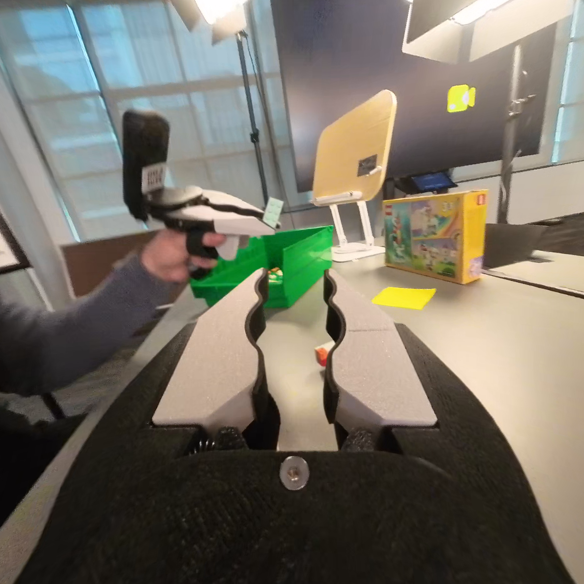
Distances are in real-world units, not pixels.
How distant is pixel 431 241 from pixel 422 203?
69mm

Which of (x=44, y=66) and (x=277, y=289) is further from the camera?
(x=44, y=66)

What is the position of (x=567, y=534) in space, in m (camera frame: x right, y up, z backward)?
(0.131, -0.115, -0.118)

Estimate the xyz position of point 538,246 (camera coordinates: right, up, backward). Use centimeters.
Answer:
(267.2, 48.8, -272.5)

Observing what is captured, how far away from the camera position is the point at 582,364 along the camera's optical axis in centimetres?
21.3

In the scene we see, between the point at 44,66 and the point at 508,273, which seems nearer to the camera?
the point at 508,273

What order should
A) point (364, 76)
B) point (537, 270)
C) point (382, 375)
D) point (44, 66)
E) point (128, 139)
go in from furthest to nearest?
point (44, 66), point (364, 76), point (537, 270), point (128, 139), point (382, 375)

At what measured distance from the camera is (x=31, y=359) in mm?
344

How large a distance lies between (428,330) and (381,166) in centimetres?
43.4

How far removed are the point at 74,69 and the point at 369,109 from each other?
3.30 meters

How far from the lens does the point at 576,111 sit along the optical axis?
3265mm

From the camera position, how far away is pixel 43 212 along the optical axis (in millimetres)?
2672

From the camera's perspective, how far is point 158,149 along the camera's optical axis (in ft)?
0.94

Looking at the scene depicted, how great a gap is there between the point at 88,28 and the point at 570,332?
3.87m

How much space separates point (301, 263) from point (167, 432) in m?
0.43

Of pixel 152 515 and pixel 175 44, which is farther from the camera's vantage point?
pixel 175 44

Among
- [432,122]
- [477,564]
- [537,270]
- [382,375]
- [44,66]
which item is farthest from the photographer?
[44,66]

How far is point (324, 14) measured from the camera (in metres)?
1.37

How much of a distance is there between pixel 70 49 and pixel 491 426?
3.86 meters

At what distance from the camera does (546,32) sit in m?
1.53

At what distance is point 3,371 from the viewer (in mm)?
336

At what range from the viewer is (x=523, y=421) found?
0.17 meters

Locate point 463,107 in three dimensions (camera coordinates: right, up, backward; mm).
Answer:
(1065, 1144, -1584)
